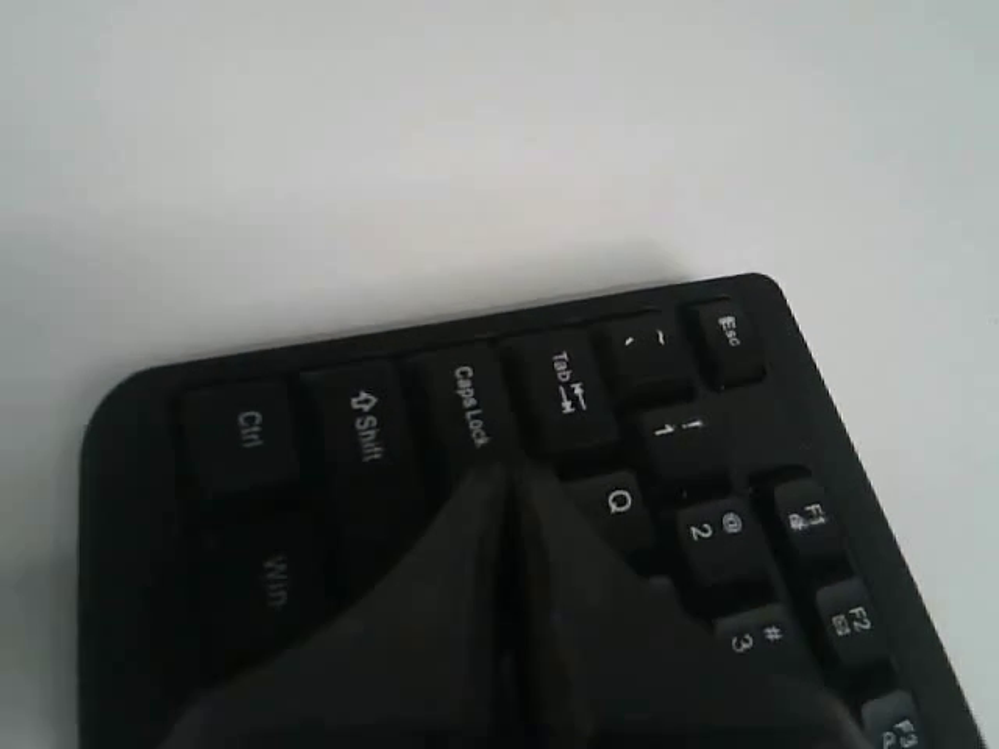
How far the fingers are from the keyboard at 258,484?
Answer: Around 0.042 m.
